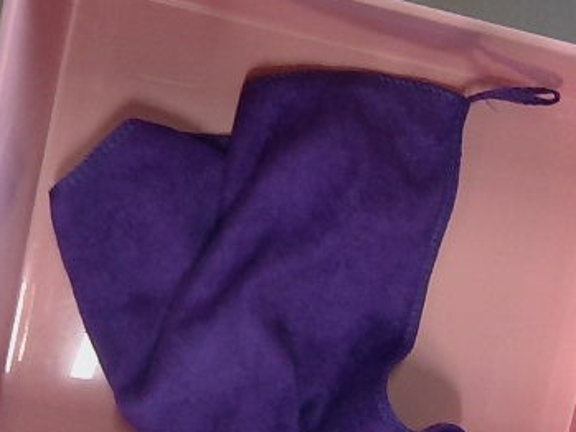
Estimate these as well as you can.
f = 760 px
(1) What distance is pixel (474, 236) from the camera at (inches)? Number only.
Solution: 15.8
(2) If you measured straight from pixel (42, 75) to pixel (61, 4) with a ruler, what would you get (inches)? Number only.
Solution: 1.4
(3) Check whether the distance from the camera to pixel (61, 4) is below 20 in.
Solution: Yes
(4) I'm trying to figure out how much farther back pixel (383, 271) is than pixel (316, 4). Any idea (inches)? Number only.
Solution: 3.5
